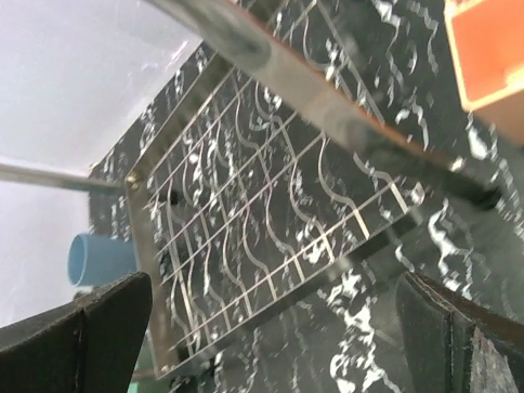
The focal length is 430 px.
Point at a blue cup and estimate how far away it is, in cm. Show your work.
Location: (100, 260)
Edge pixels: (68, 260), (135, 260)
Size in pixels = 135 − 68 = 67 px
Physical size ≈ 10.2 cm
Distance = focal length × physical size / size in pixels = 430 × 10.2 / 67 = 65.5 cm
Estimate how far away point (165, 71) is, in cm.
69.6
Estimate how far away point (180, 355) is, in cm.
58.2
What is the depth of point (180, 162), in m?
0.64
